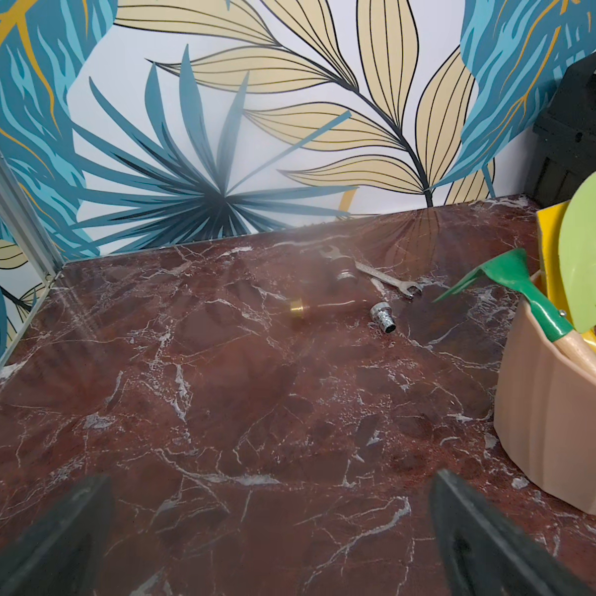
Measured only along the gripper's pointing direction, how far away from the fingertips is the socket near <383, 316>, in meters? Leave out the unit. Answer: 0.256
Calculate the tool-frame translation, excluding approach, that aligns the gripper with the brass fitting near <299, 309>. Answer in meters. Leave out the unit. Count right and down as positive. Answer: [0.035, 0.097]
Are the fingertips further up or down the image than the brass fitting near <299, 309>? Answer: Down
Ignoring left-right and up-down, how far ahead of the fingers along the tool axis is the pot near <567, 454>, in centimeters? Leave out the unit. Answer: 7.8
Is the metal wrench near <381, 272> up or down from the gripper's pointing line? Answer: down
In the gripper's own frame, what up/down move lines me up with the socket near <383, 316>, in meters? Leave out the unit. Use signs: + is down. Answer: 0.095
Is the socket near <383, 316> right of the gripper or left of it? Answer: right
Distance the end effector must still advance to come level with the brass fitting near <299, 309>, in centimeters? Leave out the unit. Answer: 27.2
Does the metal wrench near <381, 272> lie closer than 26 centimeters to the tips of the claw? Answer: No
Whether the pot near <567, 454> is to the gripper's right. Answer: Yes
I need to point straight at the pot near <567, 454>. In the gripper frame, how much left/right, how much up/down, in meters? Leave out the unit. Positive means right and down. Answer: [0.182, 0.084]
